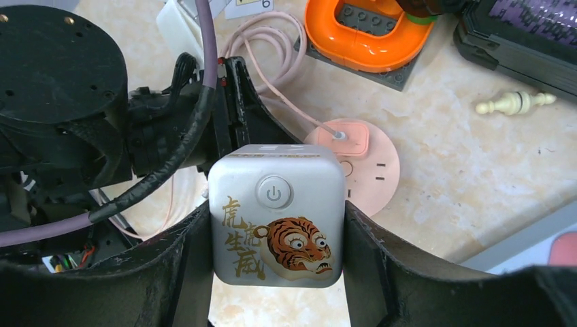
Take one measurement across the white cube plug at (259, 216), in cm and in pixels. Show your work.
Actual size ≈ 5.3 cm
Endpoints: (211, 216), (343, 216)
Apparent size = 343 − 211 = 132 px
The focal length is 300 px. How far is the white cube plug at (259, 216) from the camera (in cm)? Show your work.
Distance = focal length × actual size / apparent size = 300 × 5.3 / 132 = 12.0 cm
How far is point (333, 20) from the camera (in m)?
0.299
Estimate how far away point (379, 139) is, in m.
0.275
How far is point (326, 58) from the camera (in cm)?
32.0
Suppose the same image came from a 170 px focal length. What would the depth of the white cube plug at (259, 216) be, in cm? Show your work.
Distance = focal length × actual size / apparent size = 170 × 5.3 / 132 = 6.8 cm
